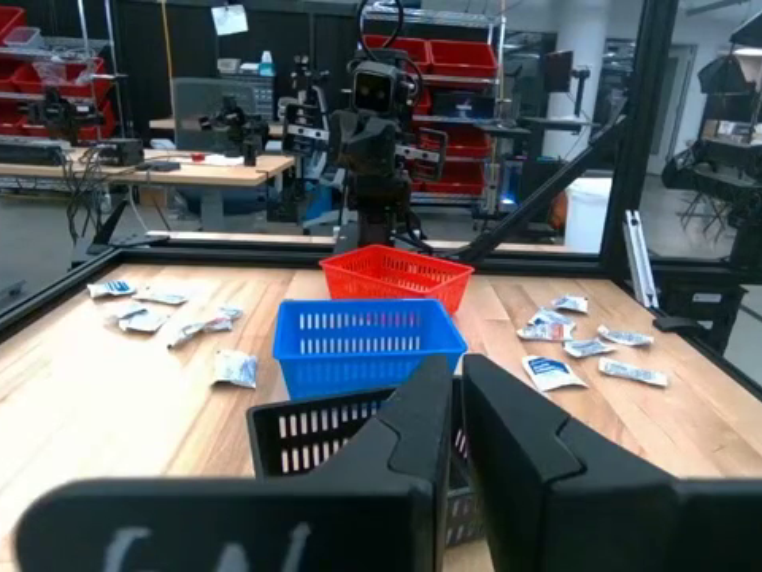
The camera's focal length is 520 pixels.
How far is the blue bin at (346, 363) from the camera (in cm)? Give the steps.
True span ~ 15.7 cm
Edge pixels: (273, 349), (465, 347)
Span in pixels = sqrt((465 - 273)**2 + (349 - 347)**2) = 192 px
Distance from the camera = focal length * true span / span in pixels = 520 * 15.7 / 192 = 42.5 cm
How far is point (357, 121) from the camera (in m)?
0.524
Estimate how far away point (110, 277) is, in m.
0.703
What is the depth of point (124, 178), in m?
1.632
